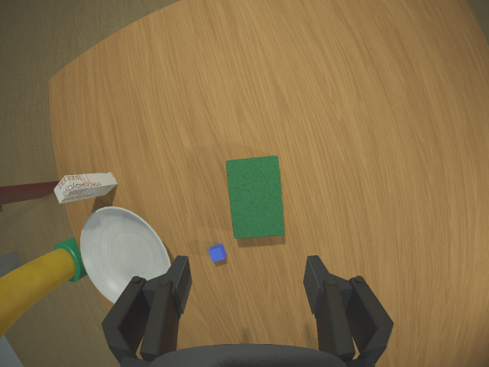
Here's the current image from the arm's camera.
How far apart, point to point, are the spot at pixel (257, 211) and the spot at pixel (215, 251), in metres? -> Approximately 0.09 meters.
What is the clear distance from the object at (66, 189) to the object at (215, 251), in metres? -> Approximately 0.19 meters.
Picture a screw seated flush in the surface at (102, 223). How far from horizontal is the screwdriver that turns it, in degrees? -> Approximately 46 degrees.
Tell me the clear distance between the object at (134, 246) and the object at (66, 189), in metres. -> Approximately 0.02 meters.
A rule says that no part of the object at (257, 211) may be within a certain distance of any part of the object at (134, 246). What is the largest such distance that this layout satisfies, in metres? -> Approximately 0.10 meters.
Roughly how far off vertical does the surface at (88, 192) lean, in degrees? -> Approximately 0 degrees.
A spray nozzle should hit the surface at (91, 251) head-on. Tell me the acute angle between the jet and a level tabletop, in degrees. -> Approximately 40 degrees.
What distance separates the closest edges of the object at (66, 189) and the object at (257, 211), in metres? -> Approximately 0.20 meters.
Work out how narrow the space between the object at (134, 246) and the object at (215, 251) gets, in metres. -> Approximately 0.06 meters.
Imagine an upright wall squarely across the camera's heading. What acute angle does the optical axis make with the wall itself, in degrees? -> Approximately 7 degrees.
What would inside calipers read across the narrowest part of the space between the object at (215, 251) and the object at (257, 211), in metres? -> Approximately 0.03 meters.
